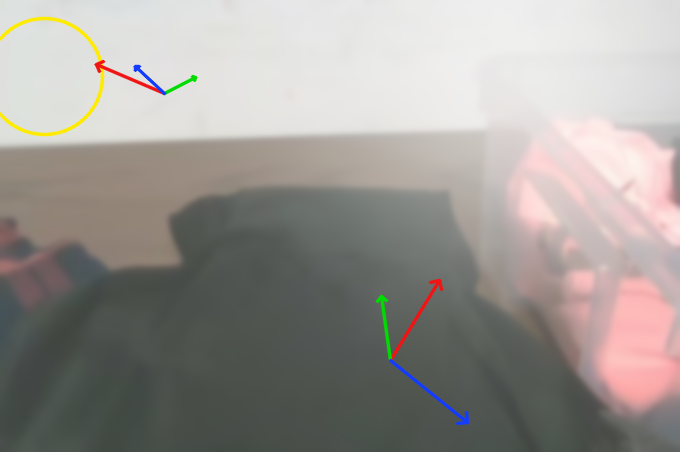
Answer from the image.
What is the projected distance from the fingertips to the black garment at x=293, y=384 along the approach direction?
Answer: approx. 137 millimetres
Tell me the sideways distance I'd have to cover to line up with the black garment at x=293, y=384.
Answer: right: 7 millimetres
